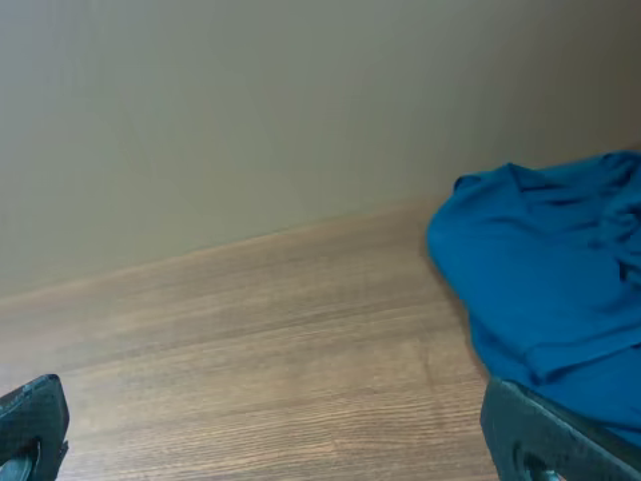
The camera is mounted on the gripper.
Prompt: How far is the blue cloth at <572, 249> in front of your fingers, counting only the gripper's forward direction?
(A) 38.3cm
(B) 26.3cm
Response: (B) 26.3cm

Prompt: Gripper needs to go left or right to reach the blue cloth at <572, 249>?
(A) right
(B) left
Response: (A) right

